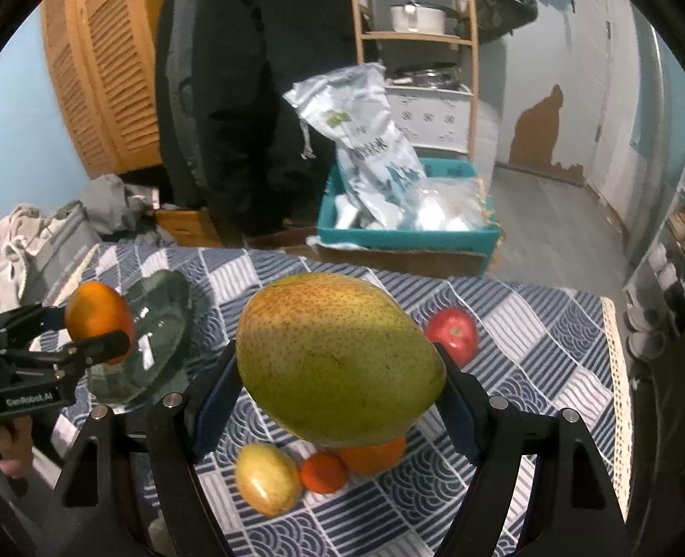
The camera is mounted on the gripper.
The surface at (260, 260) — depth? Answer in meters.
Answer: Looks like 0.418 m.
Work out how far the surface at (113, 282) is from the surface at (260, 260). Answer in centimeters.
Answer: I'd say 38.5 cm.
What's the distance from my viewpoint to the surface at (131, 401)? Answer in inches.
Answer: 10.8 in.
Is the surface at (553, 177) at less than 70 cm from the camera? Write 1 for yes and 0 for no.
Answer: 0
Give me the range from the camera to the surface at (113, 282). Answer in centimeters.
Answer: 46.0 cm from the camera.
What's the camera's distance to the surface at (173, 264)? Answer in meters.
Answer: Estimated at 0.449 m.
